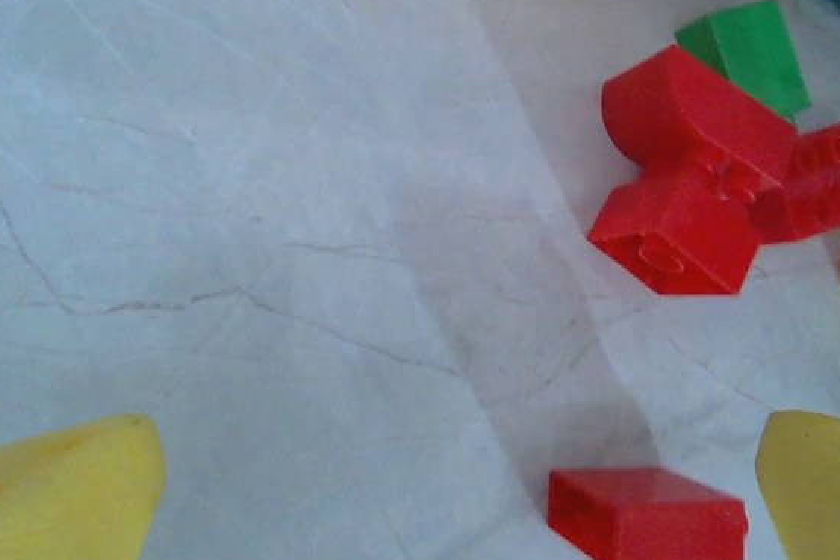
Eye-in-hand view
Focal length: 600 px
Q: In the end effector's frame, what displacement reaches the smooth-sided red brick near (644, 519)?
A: Right by 0.044 meters, down by 0.051 meters, forward by 0.025 meters
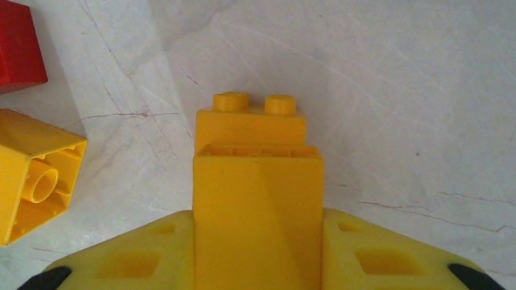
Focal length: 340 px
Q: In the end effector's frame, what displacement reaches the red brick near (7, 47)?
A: Left by 0.088 meters, up by 0.036 meters, forward by 0.048 meters
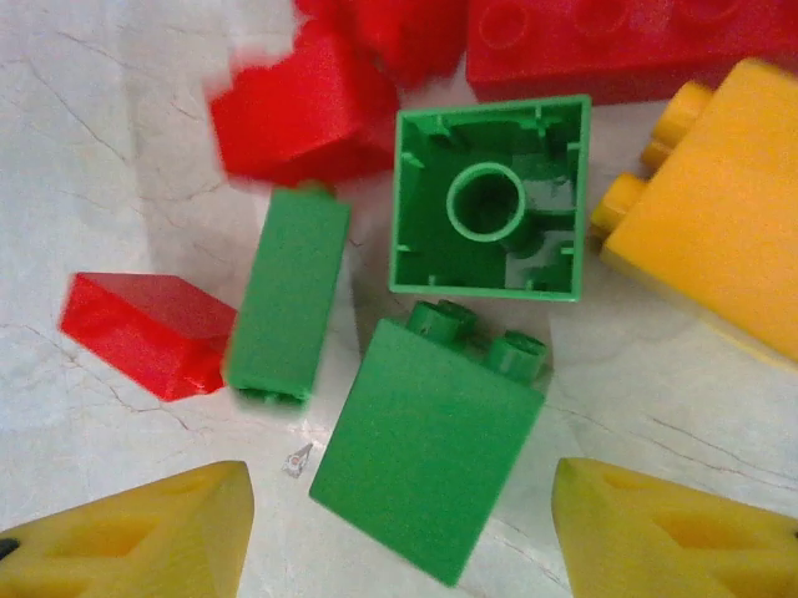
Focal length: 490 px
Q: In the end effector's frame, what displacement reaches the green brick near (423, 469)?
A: Right by 0.004 meters, up by 0.009 meters, back by 0.004 meters
